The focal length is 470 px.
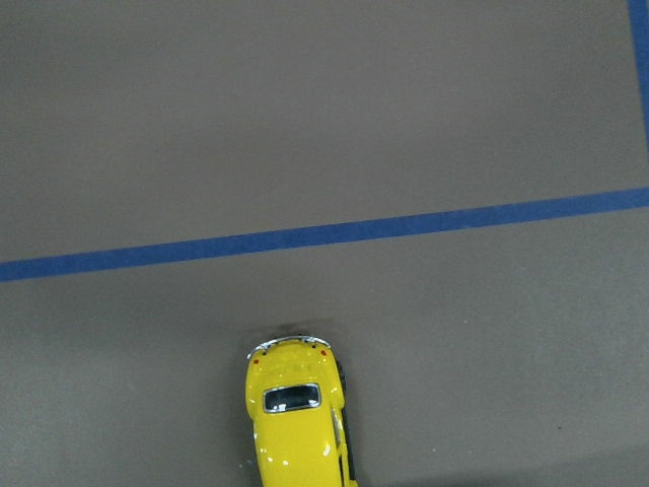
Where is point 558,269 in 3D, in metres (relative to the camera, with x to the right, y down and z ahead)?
(0.120, 0.014, 0.239)

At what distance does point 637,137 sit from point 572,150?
0.112 feet

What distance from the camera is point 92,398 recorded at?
0.791 feet

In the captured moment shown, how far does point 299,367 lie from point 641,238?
185mm

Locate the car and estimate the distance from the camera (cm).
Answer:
[293,427], 20.4 cm

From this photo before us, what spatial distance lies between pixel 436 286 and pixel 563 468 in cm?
11.3

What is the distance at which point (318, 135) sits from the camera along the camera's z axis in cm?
24.0

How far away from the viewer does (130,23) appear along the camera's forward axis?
9.47 inches

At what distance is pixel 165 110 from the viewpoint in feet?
0.790

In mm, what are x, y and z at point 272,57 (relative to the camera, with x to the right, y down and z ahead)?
(-27, -95, 240)

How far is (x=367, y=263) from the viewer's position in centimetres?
24.0

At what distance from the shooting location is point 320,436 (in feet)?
0.668

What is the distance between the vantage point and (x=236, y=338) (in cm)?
24.1

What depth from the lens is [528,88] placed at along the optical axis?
23.9cm

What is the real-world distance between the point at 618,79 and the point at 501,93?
60 mm
